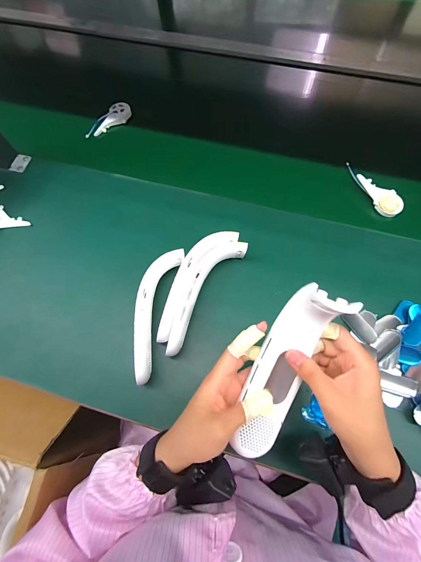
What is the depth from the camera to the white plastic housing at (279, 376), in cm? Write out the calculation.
Edges: (338, 297), (237, 454)
Physical size across the line of sight ≈ 18.1 cm
Size in the image = √((338 − 237)² + (454 − 297)²) = 187 px
Focal length ≈ 280 px
Distance from the camera = focal length × physical size / size in the image = 280 × 18.1 / 187 = 27.1 cm
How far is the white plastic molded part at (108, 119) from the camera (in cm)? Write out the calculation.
Edges: (85, 135), (132, 113)
Physical size across the line of sight ≈ 10.9 cm
Size in the image = √((132 − 85)² + (135 − 113)²) = 52 px
Distance from the camera = focal length × physical size / size in the image = 280 × 10.9 / 52 = 58.7 cm
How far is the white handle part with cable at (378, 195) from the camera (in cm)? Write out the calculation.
Edges: (347, 162), (395, 216)
Physical size across the line of sight ≈ 13.1 cm
Size in the image = √((395 − 347)² + (216 − 162)²) = 72 px
Distance from the camera = focal length × physical size / size in the image = 280 × 13.1 / 72 = 50.9 cm
